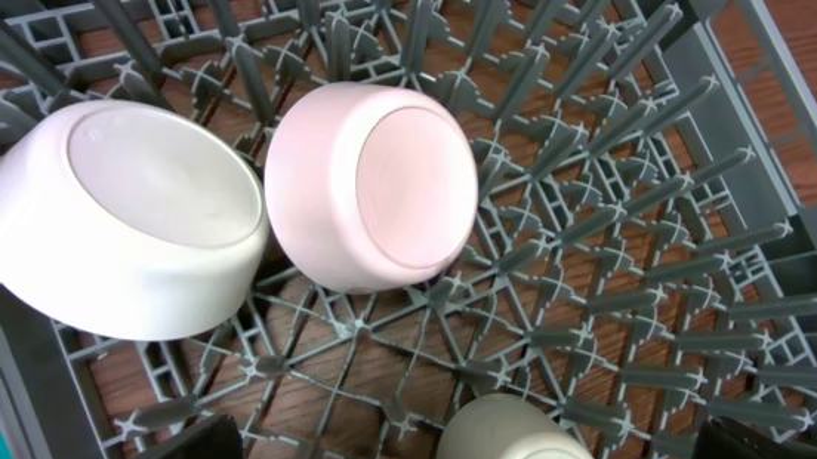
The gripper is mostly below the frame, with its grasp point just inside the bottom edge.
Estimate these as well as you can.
Input: Please tell me the depth of the small white cup located at (136,228) as seen from the camera. Measure in centimetres.
Output: approximately 19.1 cm
Input: Is the small white cup located at (136,228) located at the right of the gripper, in this picture?
Output: no
